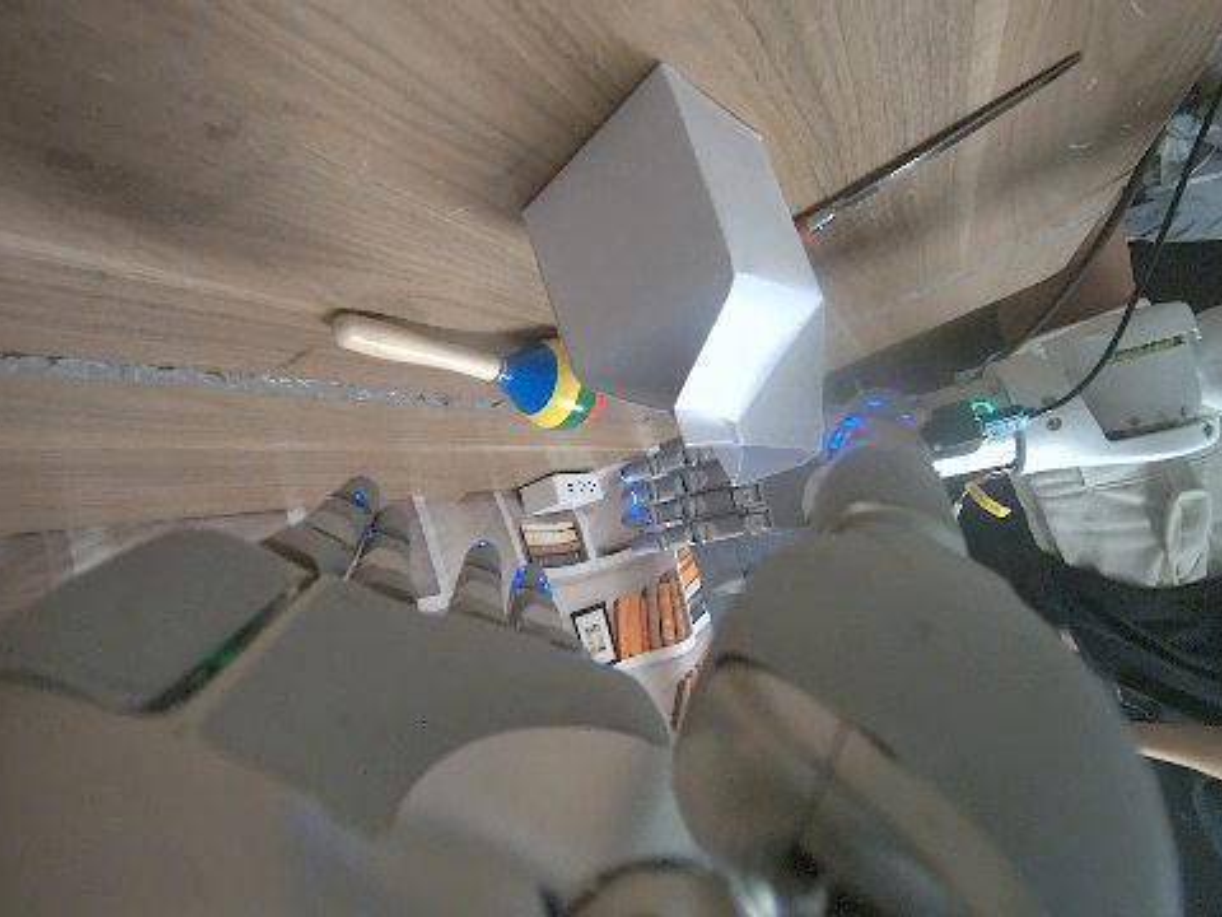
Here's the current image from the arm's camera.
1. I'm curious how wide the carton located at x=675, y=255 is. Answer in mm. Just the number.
91
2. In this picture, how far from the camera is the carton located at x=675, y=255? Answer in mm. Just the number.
185
